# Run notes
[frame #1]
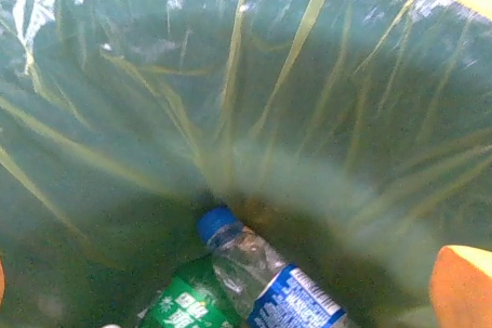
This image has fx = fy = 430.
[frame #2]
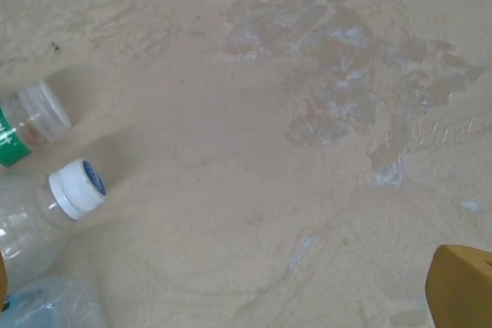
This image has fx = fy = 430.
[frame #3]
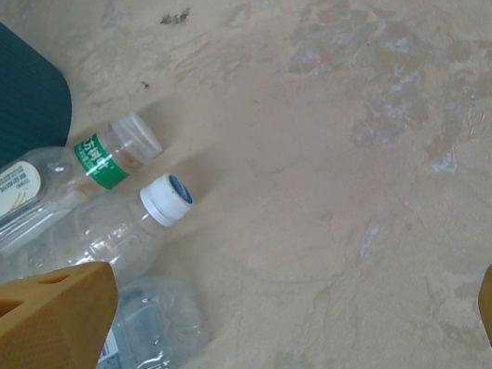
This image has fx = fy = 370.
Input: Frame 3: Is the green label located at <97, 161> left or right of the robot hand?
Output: left
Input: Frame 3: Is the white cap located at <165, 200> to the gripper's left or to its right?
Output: left
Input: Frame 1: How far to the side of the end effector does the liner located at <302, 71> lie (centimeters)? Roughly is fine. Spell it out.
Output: three centimetres right
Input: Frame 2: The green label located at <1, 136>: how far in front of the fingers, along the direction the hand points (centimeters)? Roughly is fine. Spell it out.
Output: sixteen centimetres
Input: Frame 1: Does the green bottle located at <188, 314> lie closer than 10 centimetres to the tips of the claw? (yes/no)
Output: no
